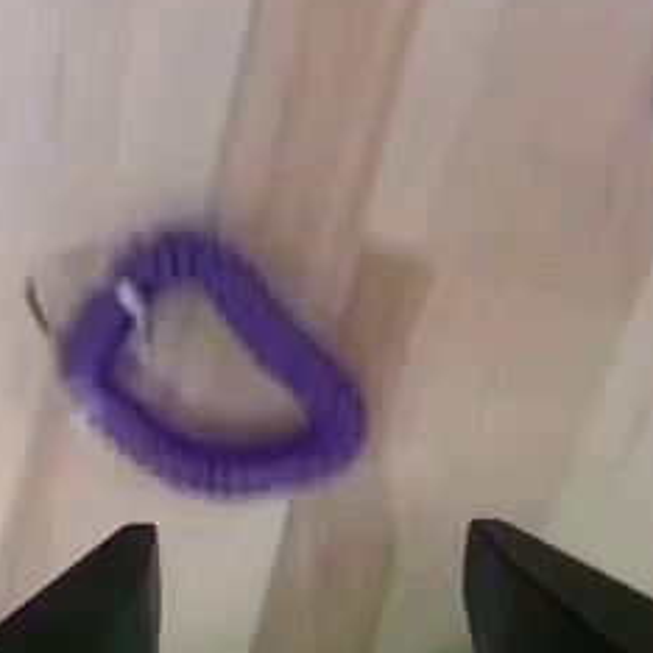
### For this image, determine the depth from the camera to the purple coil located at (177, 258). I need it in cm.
Approximately 14.9 centimeters.

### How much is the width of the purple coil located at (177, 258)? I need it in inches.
About 1.9 inches.

